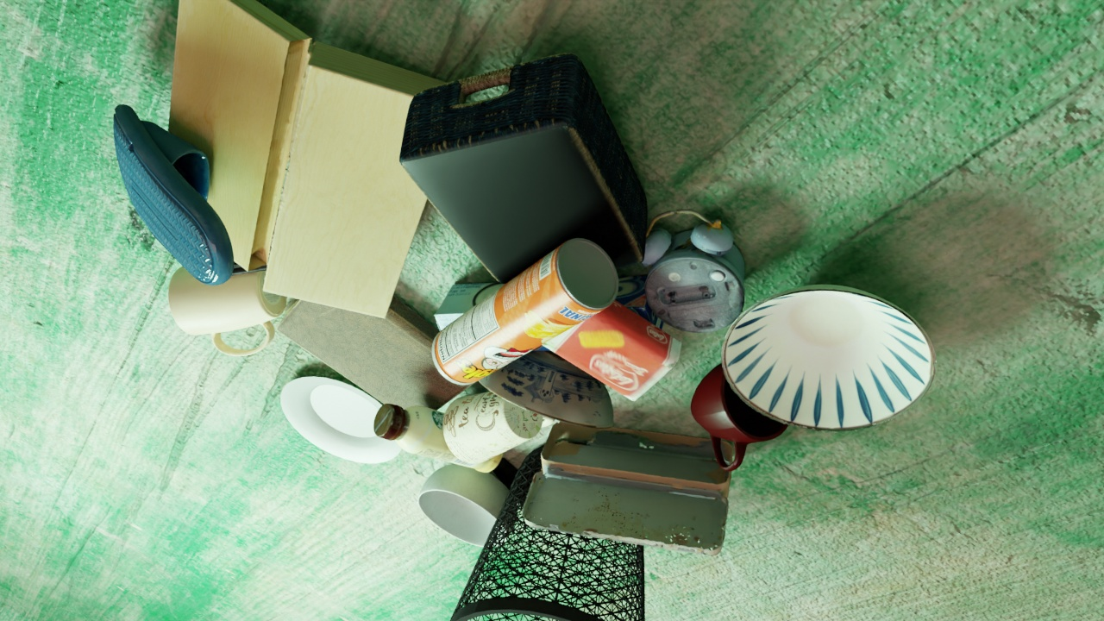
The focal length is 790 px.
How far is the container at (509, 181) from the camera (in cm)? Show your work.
Edges: (409, 175), (612, 121)
Actual size ≈ 17.2 cm
Size in pixels = √((612 - 409)² + (175 - 121)²) = 210 px
Distance = focal length × actual size / size in pixels = 790 × 17.2 / 210 = 64.7 cm
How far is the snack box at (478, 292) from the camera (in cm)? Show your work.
Edges: (434, 319), (658, 318)
Actual size ≈ 22.6 cm
Size in pixels = √((658 - 434)² + (319 - 318)²) = 224 px
Distance = focal length × actual size / size in pixels = 790 × 22.6 / 224 = 79.7 cm
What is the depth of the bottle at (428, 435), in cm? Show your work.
Edges: (374, 424), (501, 457)
Actual size ≈ 15.7 cm
Size in pixels = √((501 - 374)² + (457 - 424)²) = 131 px
Distance = focal length × actual size / size in pixels = 790 × 15.7 / 131 = 94.7 cm
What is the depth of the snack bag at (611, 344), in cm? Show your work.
Edges: (543, 345), (680, 343)
Actual size ≈ 12.7 cm
Size in pixels = √((680 - 543)² + (345 - 343)²) = 137 px
Distance = focal length × actual size / size in pixels = 790 × 12.7 / 137 = 73.2 cm
